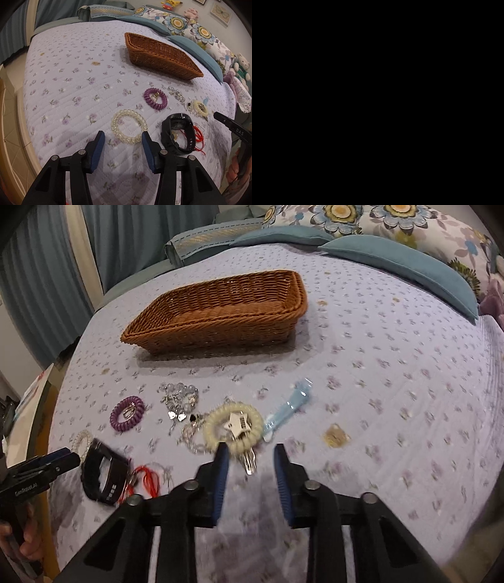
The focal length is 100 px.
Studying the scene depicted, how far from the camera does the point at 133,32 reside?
1.887ft

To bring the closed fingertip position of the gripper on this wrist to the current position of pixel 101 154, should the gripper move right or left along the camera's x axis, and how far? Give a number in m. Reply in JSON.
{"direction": "left", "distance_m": 0.028}

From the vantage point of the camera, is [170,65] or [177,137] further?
[170,65]

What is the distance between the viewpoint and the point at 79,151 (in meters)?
0.075

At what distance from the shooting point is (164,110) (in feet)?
0.589

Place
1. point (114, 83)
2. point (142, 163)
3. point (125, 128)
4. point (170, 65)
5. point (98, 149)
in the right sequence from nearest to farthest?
point (98, 149) → point (142, 163) → point (125, 128) → point (114, 83) → point (170, 65)

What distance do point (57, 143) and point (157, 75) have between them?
275 mm

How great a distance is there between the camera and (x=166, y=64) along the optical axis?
9.17 inches

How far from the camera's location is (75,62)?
0.201 meters

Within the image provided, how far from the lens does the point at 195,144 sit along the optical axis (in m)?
0.143

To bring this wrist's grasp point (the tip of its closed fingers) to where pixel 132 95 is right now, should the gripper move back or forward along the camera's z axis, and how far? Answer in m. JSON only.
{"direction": "forward", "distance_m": 0.049}

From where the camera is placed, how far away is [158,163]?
6.6 cm

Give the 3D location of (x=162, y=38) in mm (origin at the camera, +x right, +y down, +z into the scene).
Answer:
(334, -606, 643)

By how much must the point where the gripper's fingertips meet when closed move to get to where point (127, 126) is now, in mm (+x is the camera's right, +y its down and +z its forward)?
(6, -7, 10)

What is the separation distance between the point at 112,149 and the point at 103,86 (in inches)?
4.31

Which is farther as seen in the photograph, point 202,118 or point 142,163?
point 202,118

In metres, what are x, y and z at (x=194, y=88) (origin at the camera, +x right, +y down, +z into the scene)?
(0.252, -0.071, 0.279)

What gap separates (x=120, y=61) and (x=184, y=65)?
18.8cm

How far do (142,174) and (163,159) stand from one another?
57 millimetres

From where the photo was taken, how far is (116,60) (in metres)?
0.244

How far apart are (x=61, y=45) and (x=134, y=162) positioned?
415 mm

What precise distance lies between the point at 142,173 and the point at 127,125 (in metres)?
0.073

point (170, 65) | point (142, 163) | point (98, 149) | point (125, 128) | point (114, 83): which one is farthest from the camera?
point (170, 65)

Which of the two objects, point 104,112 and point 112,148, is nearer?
point 112,148

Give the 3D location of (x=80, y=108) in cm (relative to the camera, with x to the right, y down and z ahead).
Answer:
(-6.7, 0.0, 13.8)

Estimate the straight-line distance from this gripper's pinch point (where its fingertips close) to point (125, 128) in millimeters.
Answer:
9

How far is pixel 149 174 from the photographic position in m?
0.104
